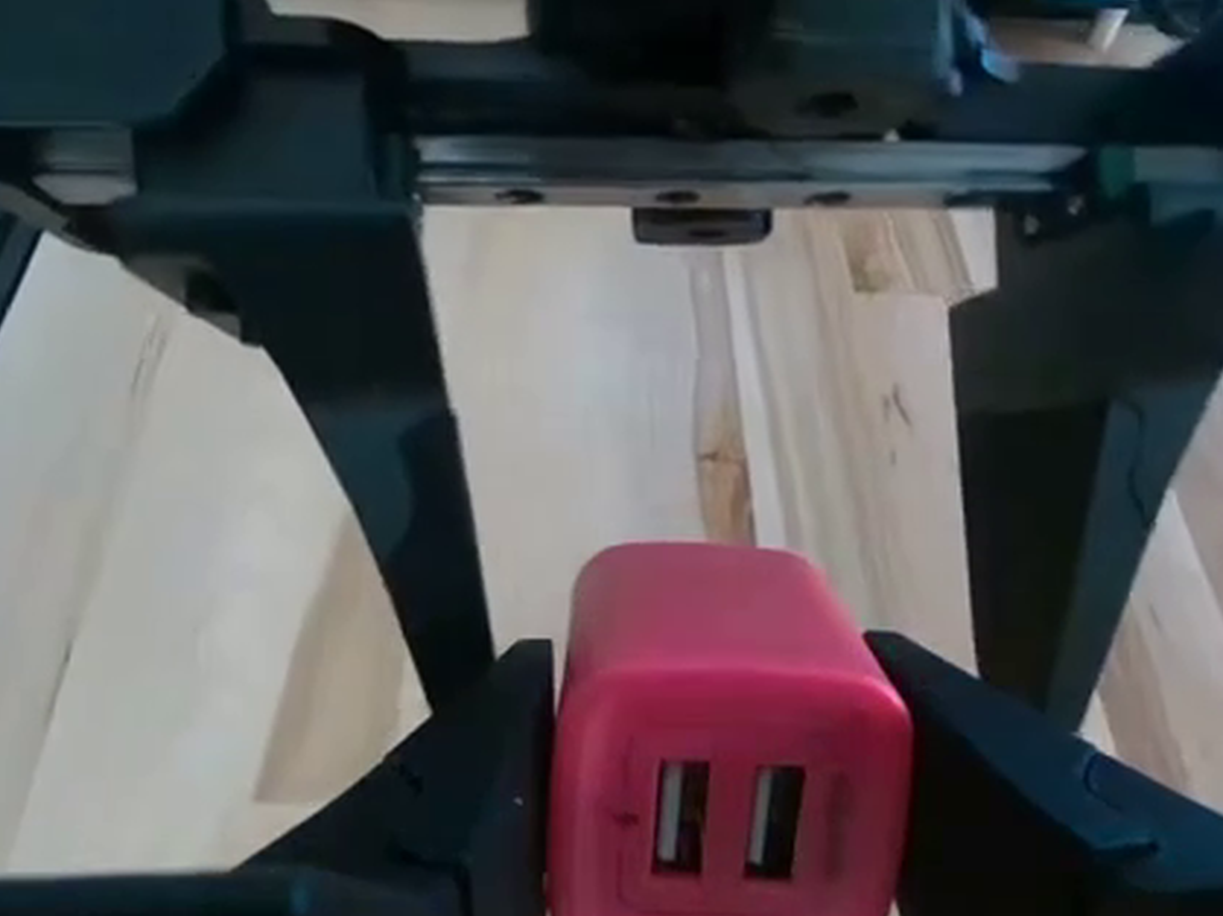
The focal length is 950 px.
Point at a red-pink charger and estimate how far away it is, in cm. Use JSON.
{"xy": [725, 794], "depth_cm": 8.2}
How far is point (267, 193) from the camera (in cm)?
9.2
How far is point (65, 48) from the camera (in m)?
0.084
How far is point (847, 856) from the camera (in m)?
0.084
